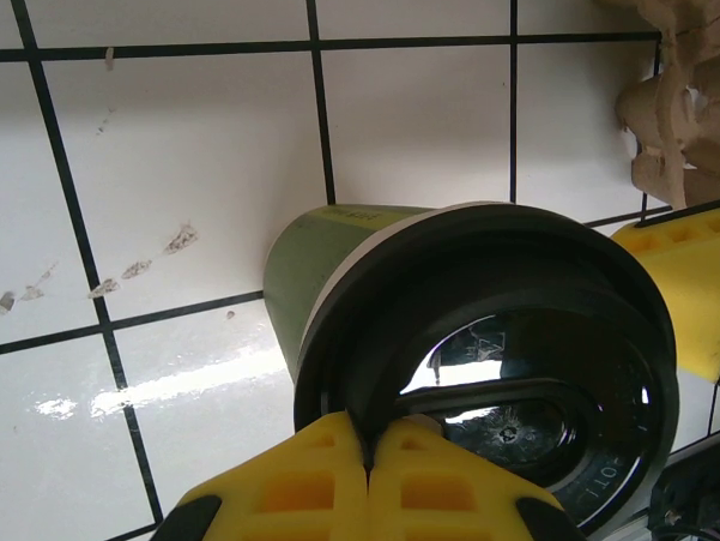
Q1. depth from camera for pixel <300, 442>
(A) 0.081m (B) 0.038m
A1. A

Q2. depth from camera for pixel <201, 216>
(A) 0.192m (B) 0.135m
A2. A

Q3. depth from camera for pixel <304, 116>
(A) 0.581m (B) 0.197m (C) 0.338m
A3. B

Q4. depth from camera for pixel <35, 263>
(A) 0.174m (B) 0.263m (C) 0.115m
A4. A

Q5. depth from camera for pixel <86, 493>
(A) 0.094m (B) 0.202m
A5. B

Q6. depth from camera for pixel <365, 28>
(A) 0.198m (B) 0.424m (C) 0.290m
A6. A

